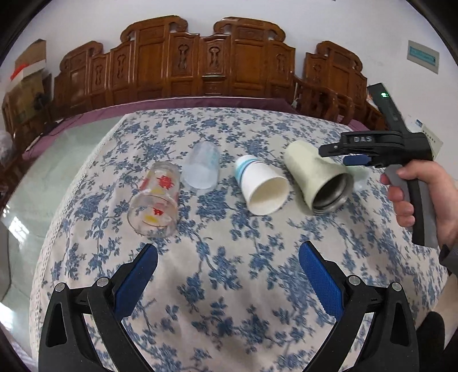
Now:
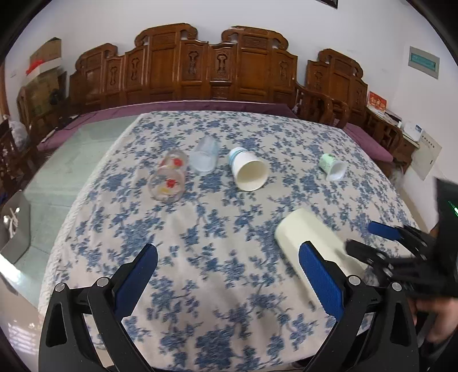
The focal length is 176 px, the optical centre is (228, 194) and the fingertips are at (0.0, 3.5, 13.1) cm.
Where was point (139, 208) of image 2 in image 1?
[120, 247]
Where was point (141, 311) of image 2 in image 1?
out of view
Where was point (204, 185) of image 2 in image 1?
[204, 210]
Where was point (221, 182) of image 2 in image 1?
[227, 203]
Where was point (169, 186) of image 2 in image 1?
[157, 213]
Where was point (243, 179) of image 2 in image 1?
[256, 200]
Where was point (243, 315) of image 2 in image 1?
out of view
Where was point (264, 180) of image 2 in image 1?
[283, 199]
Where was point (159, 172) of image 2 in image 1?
[140, 199]
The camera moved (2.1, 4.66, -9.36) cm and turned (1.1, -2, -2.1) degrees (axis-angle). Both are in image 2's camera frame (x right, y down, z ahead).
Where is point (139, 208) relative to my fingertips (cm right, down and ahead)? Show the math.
Match in image 1: (120, 247)
Lens distortion: too large to triangulate
Estimated depth ~ 30.6 cm
Right of the camera ~ -17.0 cm
Down from the camera ~ 2.6 cm
Offset = (right, down, depth) - fingertips = (-17.0, 2.6, 30.6) - (0.0, 3.5, 13.1) = (-17.0, -0.9, 17.5) cm
Would closing now pinch that exact spot? no
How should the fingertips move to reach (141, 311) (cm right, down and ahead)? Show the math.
Match in image 1: out of view, so can't triangulate
Estimated depth ~ 18.1 cm
Right of the camera ~ -12.1 cm
Down from the camera ~ 16.2 cm
Offset = (right, down, depth) - fingertips = (-12.1, 16.2, 18.1) - (0.0, 3.5, 13.1) = (-12.1, 12.7, 5.0) cm
Would closing now pinch that exact spot? no
